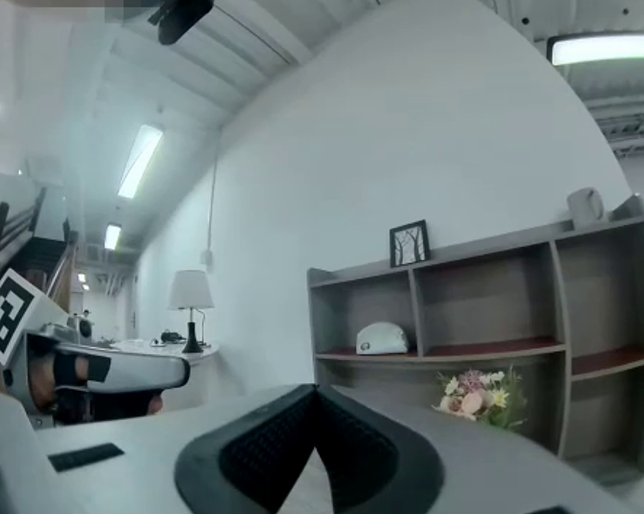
Q: Quick one: the spot at (x=287, y=291) or the spot at (x=194, y=205), which is farther out from the camera? Tell me briefly.
A: Farther: the spot at (x=194, y=205)
Q: Judging from the image, how far is the spot at (x=301, y=74) from the spot at (x=252, y=174) in feet? Tell me briefly.
A: It's about 2.4 feet.
Q: Please compute the straight-line distance between the spot at (x=250, y=170) and the spot at (x=378, y=394). (Unit: feet) Tell me briefly.
A: My estimate is 4.5 feet.
Q: So how far away from us is the spot at (x=252, y=174) in this picture in feet? Tell me briefly.
A: I'd say 4.2 feet.
